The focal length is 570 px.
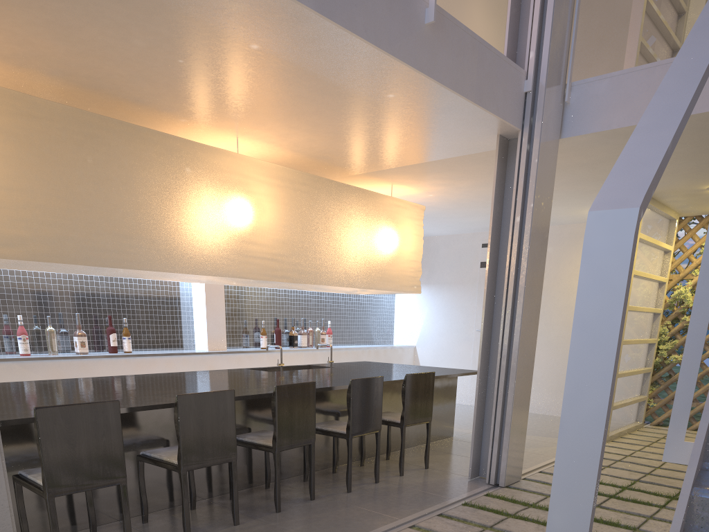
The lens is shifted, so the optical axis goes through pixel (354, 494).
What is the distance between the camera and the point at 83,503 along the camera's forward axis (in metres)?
1.67

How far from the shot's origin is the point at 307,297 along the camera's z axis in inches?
154

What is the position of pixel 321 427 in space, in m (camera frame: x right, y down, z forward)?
(-0.12, -0.25, 2.14)

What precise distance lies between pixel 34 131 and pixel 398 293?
1.89 meters

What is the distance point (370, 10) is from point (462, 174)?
4.25ft

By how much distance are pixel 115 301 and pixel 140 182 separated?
1.29 metres

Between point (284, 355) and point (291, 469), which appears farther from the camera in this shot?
point (284, 355)

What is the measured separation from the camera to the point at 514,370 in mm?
2084

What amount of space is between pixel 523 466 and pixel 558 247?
1988mm

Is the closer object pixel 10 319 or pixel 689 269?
pixel 10 319

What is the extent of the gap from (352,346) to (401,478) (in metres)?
2.25

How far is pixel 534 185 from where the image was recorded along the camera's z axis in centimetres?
190

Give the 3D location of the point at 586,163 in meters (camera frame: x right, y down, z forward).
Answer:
(0.93, -1.32, 2.27)

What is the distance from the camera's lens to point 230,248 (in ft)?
6.81

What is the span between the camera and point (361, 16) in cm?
129

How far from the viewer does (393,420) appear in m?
2.33

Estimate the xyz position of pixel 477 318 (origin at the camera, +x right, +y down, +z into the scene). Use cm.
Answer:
(91, -130, 421)

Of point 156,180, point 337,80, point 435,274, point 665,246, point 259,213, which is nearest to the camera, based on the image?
point 337,80

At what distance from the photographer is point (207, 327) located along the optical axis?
10.6 ft

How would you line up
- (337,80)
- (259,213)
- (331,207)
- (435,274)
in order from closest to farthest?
(337,80) → (259,213) → (331,207) → (435,274)

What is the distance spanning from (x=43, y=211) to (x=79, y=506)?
83 cm

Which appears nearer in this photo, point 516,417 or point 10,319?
point 516,417

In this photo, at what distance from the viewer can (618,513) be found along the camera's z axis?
1945mm
